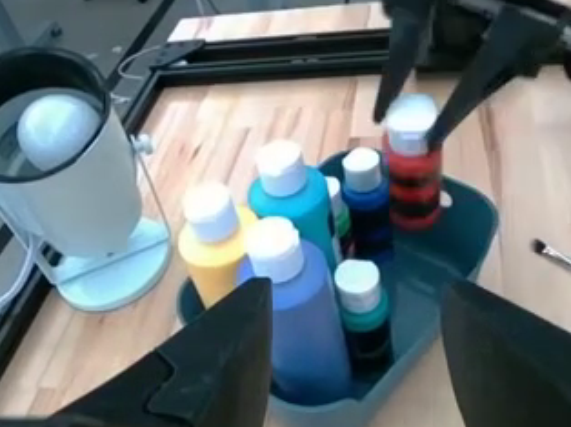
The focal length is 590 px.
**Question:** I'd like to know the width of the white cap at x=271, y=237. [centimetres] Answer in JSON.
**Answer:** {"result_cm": 2.8}

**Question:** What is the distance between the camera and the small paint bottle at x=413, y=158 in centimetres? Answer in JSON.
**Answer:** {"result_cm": 32.5}

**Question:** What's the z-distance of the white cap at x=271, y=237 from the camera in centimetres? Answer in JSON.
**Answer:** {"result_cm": 29.9}

